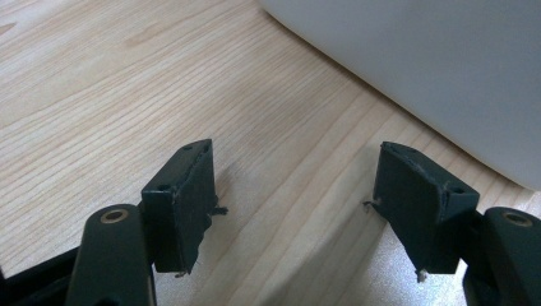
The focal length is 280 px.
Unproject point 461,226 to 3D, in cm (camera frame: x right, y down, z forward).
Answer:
(4.4, 1.7, 6.4)

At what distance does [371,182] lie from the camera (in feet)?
0.355

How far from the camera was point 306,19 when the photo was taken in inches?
4.82

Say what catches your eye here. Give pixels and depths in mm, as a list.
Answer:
- wooden table (96,82): 128 mm

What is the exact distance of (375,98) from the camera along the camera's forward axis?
125mm

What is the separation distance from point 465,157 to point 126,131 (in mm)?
141

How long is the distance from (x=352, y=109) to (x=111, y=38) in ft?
0.410

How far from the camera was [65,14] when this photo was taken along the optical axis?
147 mm

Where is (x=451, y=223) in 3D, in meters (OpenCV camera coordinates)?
(0.042, 0.016, 0.064)

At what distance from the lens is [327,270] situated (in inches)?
3.72

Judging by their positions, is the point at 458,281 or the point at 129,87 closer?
the point at 458,281

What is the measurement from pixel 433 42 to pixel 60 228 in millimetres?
143

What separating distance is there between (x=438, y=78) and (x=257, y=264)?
9.0cm

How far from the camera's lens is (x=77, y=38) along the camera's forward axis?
140mm

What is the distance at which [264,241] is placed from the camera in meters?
0.099

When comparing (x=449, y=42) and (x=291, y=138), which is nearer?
(x=449, y=42)

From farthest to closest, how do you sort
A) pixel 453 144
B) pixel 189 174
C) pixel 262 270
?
pixel 453 144, pixel 262 270, pixel 189 174

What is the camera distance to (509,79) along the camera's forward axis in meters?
0.079
